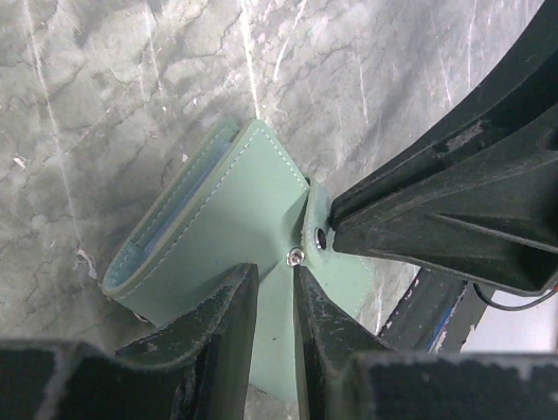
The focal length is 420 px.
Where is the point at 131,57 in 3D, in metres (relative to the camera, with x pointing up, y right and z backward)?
(0.048, -0.047, -0.134)

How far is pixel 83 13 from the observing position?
0.402 ft

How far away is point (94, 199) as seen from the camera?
130 millimetres

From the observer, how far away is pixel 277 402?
0.199 meters

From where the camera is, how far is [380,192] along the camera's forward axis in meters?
0.160

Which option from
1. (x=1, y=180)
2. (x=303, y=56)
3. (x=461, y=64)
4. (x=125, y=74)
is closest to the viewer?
(x=1, y=180)

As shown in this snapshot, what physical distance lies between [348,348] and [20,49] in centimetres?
11.3

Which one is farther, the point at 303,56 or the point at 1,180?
the point at 303,56

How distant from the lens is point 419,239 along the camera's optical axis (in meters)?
0.153

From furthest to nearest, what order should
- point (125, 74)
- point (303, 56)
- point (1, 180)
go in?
point (303, 56) > point (125, 74) > point (1, 180)

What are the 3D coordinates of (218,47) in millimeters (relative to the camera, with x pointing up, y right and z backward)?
(60, -22, -156)

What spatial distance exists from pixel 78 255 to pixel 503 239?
0.487ft

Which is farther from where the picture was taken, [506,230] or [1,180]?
[506,230]

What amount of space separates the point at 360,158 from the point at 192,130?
4.15 inches

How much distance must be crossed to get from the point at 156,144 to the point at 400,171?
89 millimetres

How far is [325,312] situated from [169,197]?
2.76 inches

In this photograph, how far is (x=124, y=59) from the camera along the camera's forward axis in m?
0.132

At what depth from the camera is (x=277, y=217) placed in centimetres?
15.5

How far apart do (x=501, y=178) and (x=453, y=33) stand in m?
0.204

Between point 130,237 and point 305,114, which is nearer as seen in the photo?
point 130,237

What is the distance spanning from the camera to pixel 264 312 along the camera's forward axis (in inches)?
6.26

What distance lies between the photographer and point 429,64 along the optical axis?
0.268 meters

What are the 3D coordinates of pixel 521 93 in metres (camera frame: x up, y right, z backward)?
(0.039, 0.082, -0.138)
